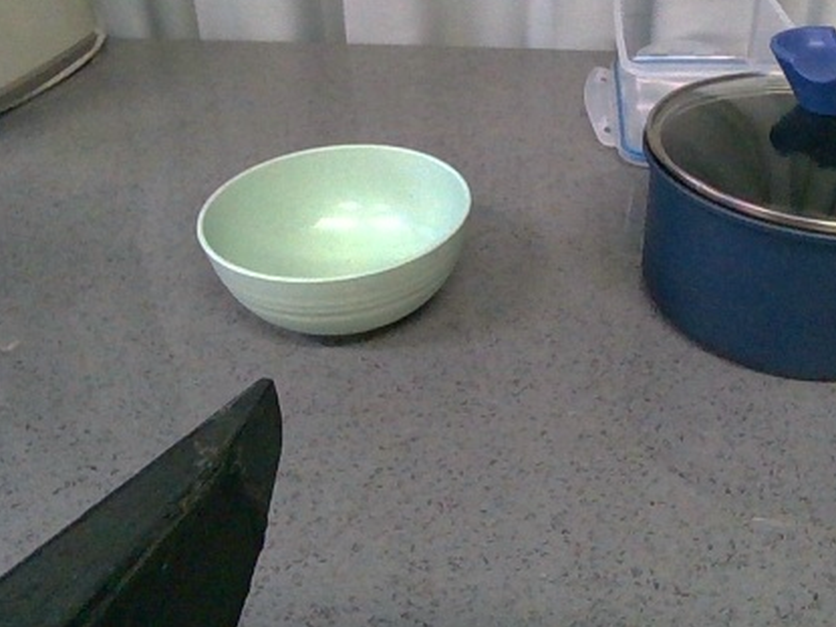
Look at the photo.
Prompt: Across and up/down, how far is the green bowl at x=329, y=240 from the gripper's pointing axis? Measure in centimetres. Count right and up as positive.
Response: -12.3, -16.9

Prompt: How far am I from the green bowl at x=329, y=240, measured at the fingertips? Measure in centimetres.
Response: 37.8

